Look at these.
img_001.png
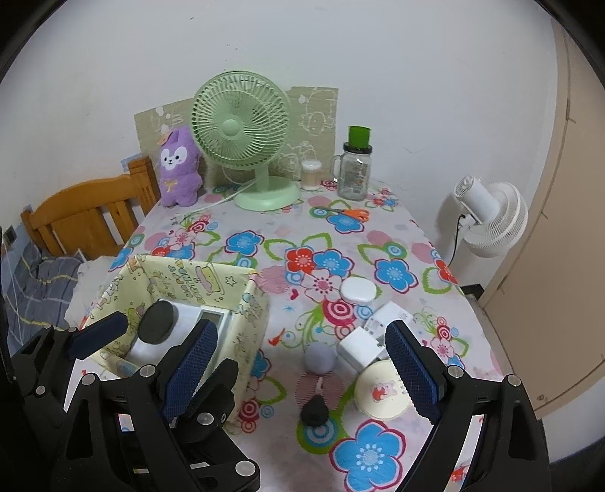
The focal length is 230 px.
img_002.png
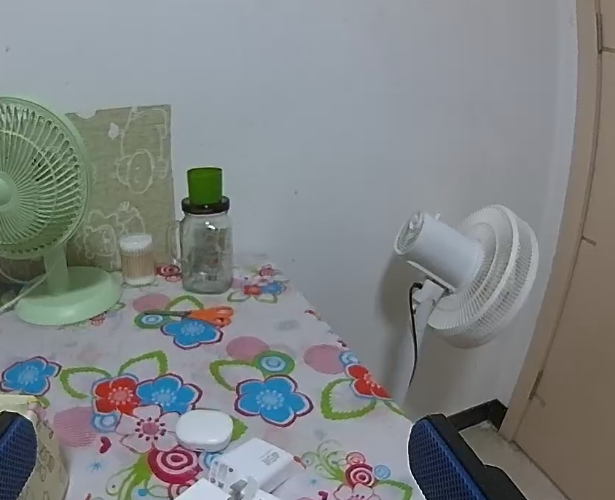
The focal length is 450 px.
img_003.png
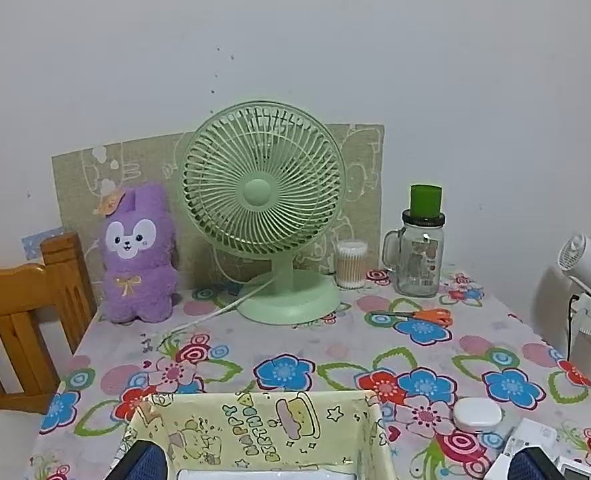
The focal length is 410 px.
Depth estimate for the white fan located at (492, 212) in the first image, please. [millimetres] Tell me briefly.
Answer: Close to 548 millimeters.
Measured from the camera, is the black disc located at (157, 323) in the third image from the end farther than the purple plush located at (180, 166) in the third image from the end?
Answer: No
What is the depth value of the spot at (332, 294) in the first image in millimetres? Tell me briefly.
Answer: Roughly 353 millimeters from the viewpoint.
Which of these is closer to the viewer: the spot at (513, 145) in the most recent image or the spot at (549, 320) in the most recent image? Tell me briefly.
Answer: The spot at (513, 145) in the most recent image is nearer.
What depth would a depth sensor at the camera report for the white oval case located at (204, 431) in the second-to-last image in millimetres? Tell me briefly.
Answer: I'd estimate 377 millimeters.
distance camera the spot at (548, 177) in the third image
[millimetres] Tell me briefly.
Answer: 807 millimeters or so.
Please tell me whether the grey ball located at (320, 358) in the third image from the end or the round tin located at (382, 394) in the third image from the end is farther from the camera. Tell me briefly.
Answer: Probably the grey ball.
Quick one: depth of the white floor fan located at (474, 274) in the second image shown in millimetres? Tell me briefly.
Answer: It's 809 millimeters away.
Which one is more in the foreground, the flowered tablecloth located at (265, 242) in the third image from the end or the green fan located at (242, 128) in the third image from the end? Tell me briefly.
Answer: The closer one is the green fan.
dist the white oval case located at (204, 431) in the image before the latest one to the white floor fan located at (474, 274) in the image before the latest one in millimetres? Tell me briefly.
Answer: About 607 millimeters.
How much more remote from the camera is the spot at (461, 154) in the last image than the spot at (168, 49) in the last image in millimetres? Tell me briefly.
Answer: About 139 millimeters.
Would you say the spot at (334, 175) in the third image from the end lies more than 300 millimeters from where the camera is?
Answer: Yes
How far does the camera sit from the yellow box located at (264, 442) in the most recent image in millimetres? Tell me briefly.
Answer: Its depth is about 313 millimeters.
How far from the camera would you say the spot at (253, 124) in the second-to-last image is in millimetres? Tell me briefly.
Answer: Approximately 761 millimeters.
